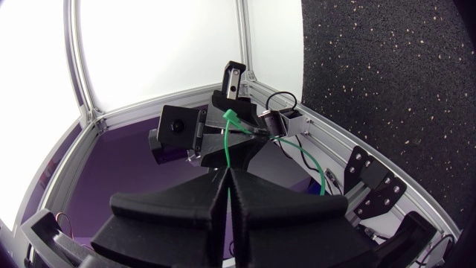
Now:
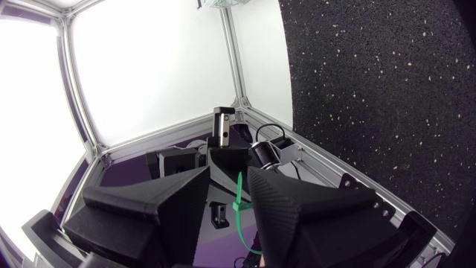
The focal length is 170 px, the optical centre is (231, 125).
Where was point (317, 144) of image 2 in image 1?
[326, 116]
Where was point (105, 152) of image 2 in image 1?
[100, 117]
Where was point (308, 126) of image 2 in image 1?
[318, 98]
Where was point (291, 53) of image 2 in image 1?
[306, 25]
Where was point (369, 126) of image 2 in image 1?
[382, 98]
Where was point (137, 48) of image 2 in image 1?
[146, 12]
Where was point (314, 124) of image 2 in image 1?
[325, 96]
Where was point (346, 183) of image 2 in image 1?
[358, 156]
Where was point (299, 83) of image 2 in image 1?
[312, 54]
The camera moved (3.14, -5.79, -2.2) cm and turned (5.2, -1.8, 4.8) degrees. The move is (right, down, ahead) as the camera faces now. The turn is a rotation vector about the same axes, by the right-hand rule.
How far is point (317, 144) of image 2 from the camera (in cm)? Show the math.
Same point in image 1: (326, 116)
Lens distortion: too large to triangulate
Depth ≈ 40.8 cm
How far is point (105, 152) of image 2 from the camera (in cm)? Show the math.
Same point in image 1: (100, 117)
Lens distortion: too large to triangulate
Depth ≈ 61.3 cm
